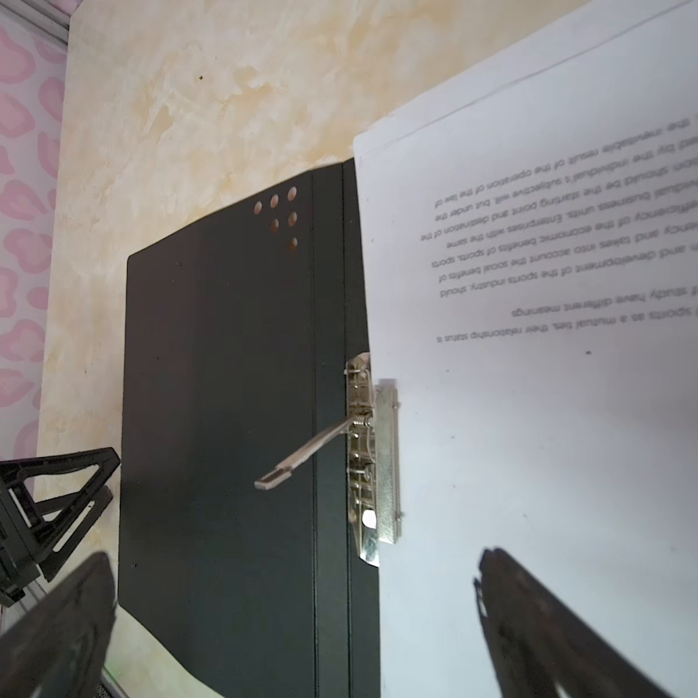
Q1. Which direction, left or right, do you sweep the files @ 615,423 to get it farther from the gripper, as the camera sees it?
A1. right

Q2. Exchanging the files @ 615,423 with the metal spine clip @ 371,460, does the files @ 615,423 travel toward the image's left or right side?
A2. left

